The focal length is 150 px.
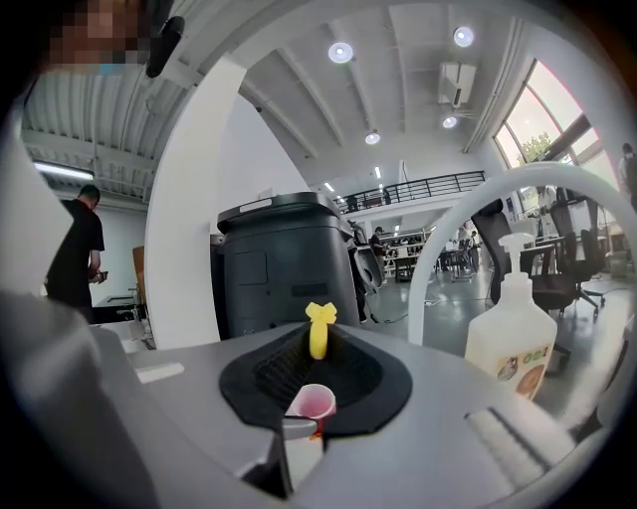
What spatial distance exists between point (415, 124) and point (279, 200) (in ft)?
19.79

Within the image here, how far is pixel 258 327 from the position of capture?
0.49 metres

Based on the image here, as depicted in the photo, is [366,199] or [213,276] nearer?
[213,276]

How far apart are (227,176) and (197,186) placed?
1.28 m

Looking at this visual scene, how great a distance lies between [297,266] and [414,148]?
6209 mm

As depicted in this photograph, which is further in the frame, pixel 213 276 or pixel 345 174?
pixel 345 174

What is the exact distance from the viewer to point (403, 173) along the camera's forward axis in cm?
499.1

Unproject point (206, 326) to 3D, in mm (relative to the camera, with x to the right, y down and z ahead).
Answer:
(-435, 297, 447)

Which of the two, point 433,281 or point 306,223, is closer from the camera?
point 306,223

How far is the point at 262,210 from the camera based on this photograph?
47.5cm

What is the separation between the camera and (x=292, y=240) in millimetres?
507

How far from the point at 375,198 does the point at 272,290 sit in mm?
5818

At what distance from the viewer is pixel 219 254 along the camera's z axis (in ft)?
2.13

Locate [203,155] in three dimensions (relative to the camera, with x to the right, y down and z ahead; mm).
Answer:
(-516, -406, 492)

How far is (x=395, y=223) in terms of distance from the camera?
5294 mm

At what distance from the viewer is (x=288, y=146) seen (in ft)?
15.36

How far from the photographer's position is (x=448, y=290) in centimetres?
233.0

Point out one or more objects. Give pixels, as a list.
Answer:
- soap pump bottle (511, 338)
- yellow brush (319, 329)
